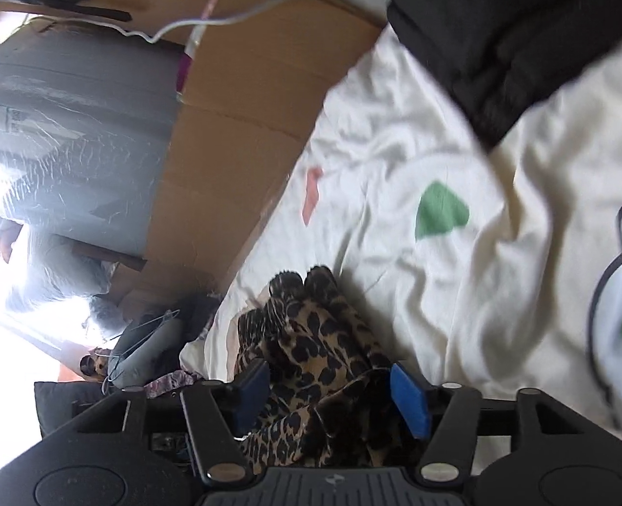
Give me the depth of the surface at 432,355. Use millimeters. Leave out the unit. 194
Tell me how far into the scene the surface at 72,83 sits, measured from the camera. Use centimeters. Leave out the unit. 56.1
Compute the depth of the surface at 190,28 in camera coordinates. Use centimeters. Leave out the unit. 66.4
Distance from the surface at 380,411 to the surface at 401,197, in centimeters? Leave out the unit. 16.0
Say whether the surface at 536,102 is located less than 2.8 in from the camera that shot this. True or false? false
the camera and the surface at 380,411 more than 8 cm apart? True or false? true
